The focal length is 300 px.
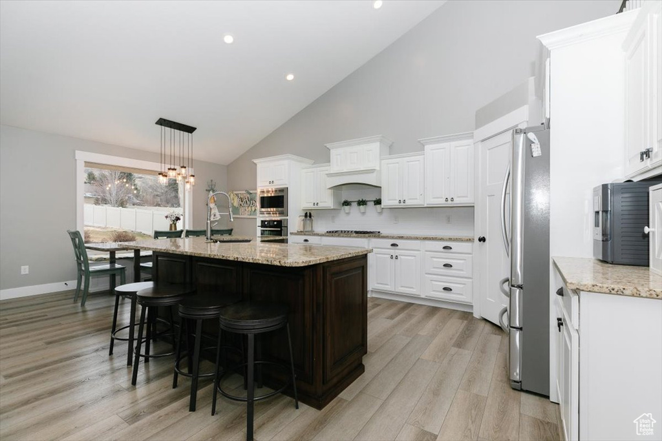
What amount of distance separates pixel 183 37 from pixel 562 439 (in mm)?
5165

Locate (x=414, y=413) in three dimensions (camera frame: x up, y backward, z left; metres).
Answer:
(-1.18, -1.83, -0.51)

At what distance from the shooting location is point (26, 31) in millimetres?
3207

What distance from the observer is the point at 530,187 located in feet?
6.64

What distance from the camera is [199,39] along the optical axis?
3.95 meters

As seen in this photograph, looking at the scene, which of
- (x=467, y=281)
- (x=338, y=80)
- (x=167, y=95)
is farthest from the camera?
(x=338, y=80)

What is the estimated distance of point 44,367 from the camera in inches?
94.3

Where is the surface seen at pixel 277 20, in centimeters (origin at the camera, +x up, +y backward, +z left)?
(268, -402, 72)

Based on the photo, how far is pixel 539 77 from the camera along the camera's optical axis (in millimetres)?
2641

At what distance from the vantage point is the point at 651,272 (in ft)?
4.47

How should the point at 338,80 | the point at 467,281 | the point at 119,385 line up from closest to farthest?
the point at 119,385, the point at 467,281, the point at 338,80

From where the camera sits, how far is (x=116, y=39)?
3586 mm

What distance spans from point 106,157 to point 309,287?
544 cm

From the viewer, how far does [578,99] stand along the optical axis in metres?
1.89

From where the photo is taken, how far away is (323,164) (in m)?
5.48

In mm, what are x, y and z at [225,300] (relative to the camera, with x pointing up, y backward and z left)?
(-536, -2014, 702)

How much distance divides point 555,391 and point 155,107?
5.98 m

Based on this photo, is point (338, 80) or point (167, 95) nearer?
point (167, 95)

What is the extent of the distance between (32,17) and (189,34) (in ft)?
4.90

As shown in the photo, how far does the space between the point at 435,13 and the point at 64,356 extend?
245 inches

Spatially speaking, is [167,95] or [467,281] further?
[167,95]

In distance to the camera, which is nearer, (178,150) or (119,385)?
(119,385)

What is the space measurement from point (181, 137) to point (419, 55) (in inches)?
183
